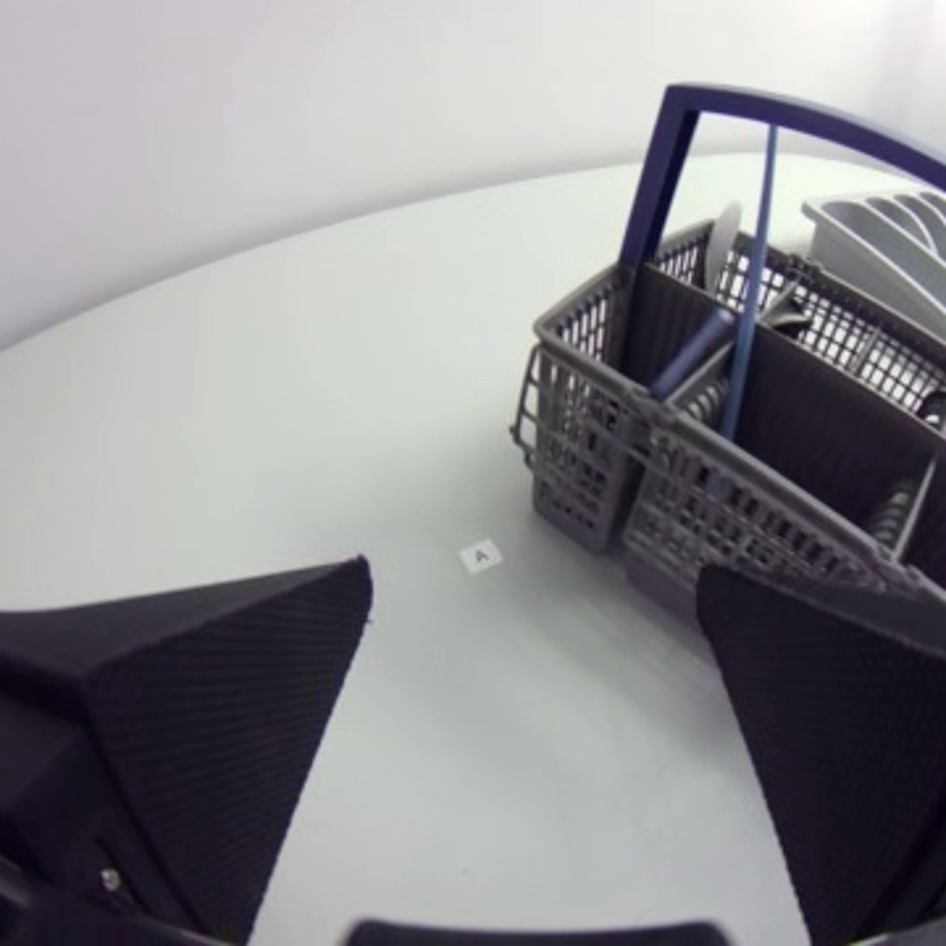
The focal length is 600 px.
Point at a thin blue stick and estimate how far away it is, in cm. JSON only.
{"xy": [737, 377], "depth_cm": 23.6}
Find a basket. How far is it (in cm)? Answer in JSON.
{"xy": [616, 329], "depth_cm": 26.7}
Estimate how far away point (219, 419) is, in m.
0.345
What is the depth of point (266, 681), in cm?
7.4
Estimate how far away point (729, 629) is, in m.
0.093
